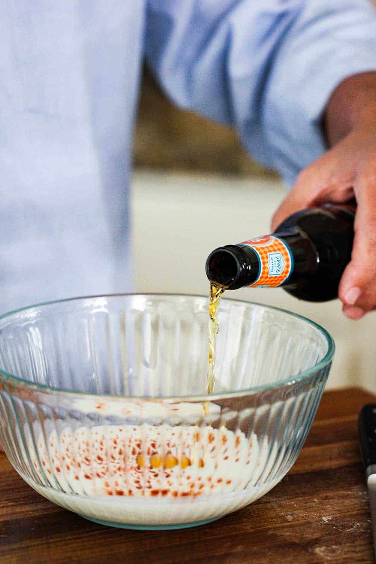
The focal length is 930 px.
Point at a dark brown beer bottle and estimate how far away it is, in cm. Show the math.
Location: (291, 255)
Endpoints: (208, 277), (352, 239)
Size in the image = sqrt((352 - 208)**2 + (277 - 239)**2) = 149 px
True size ~ 10.7 cm
Depth = focal length * true size / size in the image = 930 * 10.7 / 149 = 66.8 cm
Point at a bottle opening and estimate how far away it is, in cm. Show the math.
Location: (222, 267)
Endpoints: (219, 249), (226, 287)
Size in the image = sqrt((226 - 219)**2 + (287 - 249)**2) = 39 px
True size ~ 2.5 cm
Depth = focal length * true size / size in the image = 930 * 2.5 / 39 = 59.6 cm
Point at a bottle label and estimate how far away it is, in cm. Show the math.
Location: (271, 260)
Endpoints: (265, 235), (278, 285)
Size in the image = sqrt((278 - 265)**2 + (285 - 235)**2) = 52 px
True size ~ 3.4 cm
Depth = focal length * true size / size in the image = 930 * 3.4 / 52 = 60.8 cm
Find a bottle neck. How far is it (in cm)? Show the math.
Location: (263, 261)
Endpoints: (206, 270), (316, 251)
Size in the image = sqrt((316 - 206)**2 + (270 - 251)**2) = 112 px
True size ~ 7.4 cm
Depth = focal length * true size / size in the image = 930 * 7.4 / 112 = 61.4 cm
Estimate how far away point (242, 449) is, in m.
0.512
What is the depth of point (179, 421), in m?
0.487
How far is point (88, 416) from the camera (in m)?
0.493
